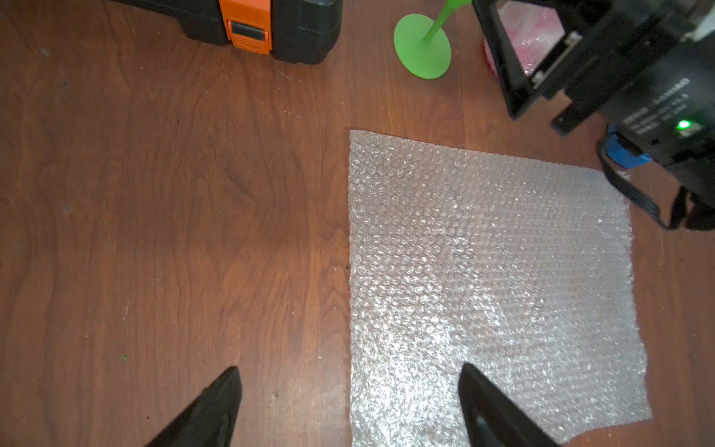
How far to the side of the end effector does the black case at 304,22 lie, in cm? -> That's 3.8 centimetres left.
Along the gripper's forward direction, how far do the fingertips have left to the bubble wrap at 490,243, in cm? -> Roughly 18.1 centimetres ahead of the tips.
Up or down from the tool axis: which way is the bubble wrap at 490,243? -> You'd move down.
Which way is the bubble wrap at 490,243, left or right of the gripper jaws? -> Right, I think.
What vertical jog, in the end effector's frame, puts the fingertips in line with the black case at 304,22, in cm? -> Move the gripper 13.4 centimetres up.
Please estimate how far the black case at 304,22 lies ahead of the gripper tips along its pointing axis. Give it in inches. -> Around 7.1 inches to go.
